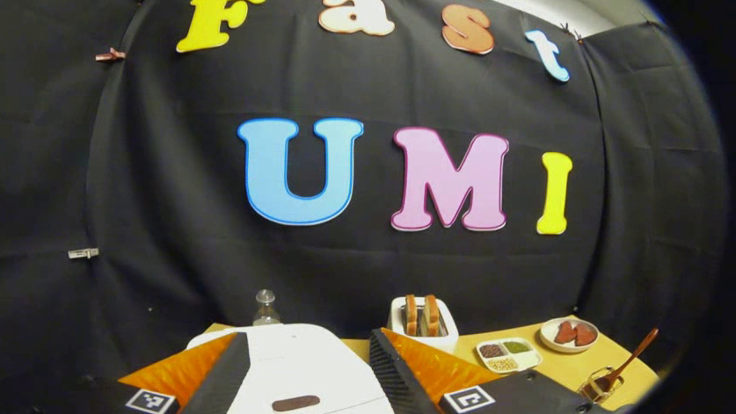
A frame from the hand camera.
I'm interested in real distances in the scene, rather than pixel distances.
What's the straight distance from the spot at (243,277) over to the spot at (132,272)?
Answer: 15.0 in
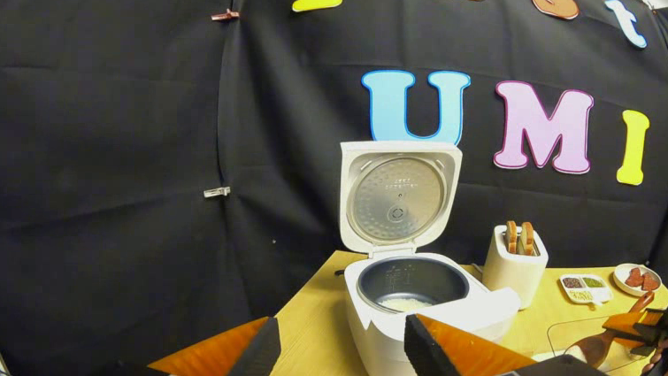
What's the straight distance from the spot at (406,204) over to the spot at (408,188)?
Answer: 1.6 in
